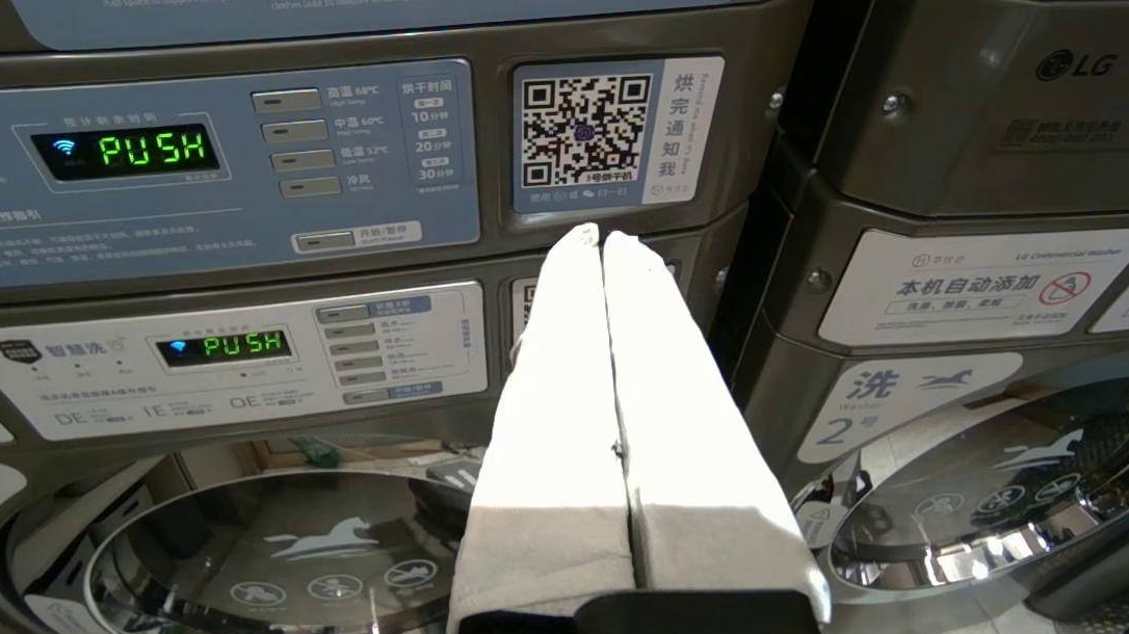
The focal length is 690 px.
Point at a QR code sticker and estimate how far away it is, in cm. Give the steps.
Pixel: (585, 112)
Endpoints: (523, 133), (644, 128)
Span in pixels = sqrt((644 - 523)^2 + (133 - 128)^2) = 121 px
True span: about 6.2 cm
Depth = focal length * true span / span in pixels = 690 * 6.2 / 121 = 35.4 cm
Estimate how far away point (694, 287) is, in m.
0.451
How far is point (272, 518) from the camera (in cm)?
59.9
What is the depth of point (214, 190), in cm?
31.8
